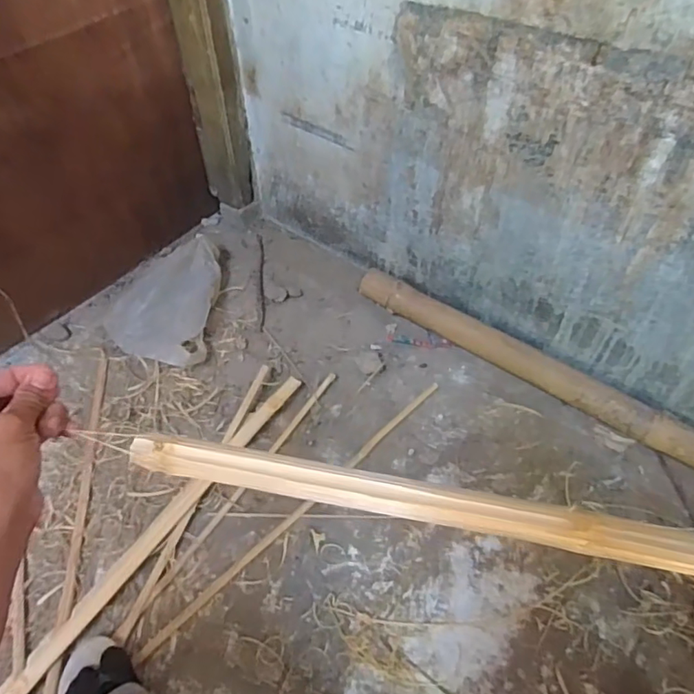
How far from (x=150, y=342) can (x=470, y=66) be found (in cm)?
74.0

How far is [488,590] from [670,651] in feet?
0.81

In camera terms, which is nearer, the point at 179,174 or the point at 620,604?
the point at 620,604

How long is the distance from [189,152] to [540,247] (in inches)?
31.22

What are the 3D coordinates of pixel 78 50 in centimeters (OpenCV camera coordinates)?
(-46.7, -51.5, 95.1)

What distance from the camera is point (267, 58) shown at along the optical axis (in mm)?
1062

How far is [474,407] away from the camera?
1027mm

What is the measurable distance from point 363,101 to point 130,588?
885mm

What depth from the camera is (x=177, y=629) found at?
79.6 cm

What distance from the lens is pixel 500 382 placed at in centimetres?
106.0

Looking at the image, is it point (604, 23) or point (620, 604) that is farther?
point (620, 604)

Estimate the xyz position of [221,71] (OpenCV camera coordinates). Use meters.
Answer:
(-0.251, -0.552, 1.098)

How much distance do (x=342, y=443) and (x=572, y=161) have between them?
1.927ft

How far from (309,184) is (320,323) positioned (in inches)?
12.31

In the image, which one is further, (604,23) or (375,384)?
(375,384)

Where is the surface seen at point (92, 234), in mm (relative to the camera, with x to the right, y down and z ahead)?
(-534, -236, 1155)

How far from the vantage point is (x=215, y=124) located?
46.05 inches

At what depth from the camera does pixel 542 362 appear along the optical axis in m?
1.02

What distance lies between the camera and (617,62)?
2.289 ft

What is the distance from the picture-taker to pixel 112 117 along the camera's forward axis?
41.69 inches

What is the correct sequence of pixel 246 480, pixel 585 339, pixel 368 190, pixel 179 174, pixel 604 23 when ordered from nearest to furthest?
1. pixel 246 480
2. pixel 604 23
3. pixel 585 339
4. pixel 368 190
5. pixel 179 174

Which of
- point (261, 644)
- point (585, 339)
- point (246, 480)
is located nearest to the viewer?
point (246, 480)

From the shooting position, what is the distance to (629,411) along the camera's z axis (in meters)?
0.95
